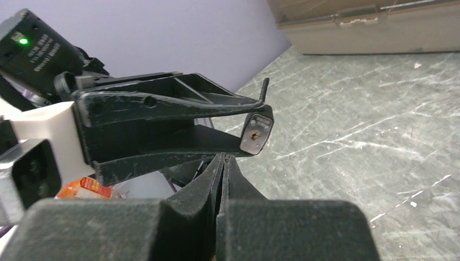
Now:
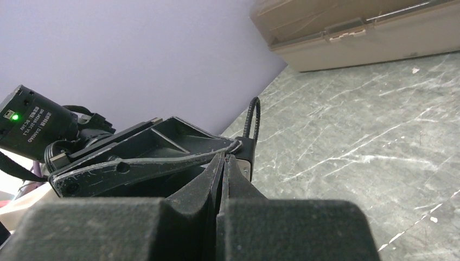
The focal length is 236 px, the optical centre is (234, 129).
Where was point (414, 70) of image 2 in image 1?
[416, 65]
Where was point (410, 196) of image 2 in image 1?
[395, 182]
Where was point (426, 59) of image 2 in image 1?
[429, 56]
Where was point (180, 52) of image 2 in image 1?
[185, 18]
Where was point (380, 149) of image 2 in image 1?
[373, 137]
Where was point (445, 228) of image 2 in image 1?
[422, 212]
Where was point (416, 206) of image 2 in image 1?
[399, 192]
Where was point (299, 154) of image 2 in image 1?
[294, 134]
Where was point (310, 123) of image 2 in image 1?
[307, 105]
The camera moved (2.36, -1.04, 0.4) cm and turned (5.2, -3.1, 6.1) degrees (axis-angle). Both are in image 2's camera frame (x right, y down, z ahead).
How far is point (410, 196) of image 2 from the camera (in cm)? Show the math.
In image 1: (395, 182)
Lens distortion: small
Corrected for the turn = (395, 182) rotated by (-5.2, 3.1, -6.1) degrees = (425, 188)
Parallax in x = 425 - 410 = 15 px
Pixels from centre = 425 - 234 = 191 px
Depth = (focal length × move right - pixels from centre × move ahead) / parallax = (236 × 2.36 - 191 × 0.4) / 15 = (556.96 - 76.4) / 15 = 480.56 / 15 = 32.0 cm
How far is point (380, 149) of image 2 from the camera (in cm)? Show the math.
In image 1: (373, 137)
Lens distortion: small
Corrected for the turn = (373, 137) rotated by (-5.2, 3.1, -6.1) degrees = (393, 143)
Parallax in x = 393 - 380 = 13 px
Pixels from centre = 393 - 234 = 159 px
Depth = (focal length × move right - pixels from centre × move ahead) / parallax = (236 × 2.36 - 159 × 0.4) / 13 = (556.96 - 63.6) / 13 = 493.36 / 13 = 38.0 cm
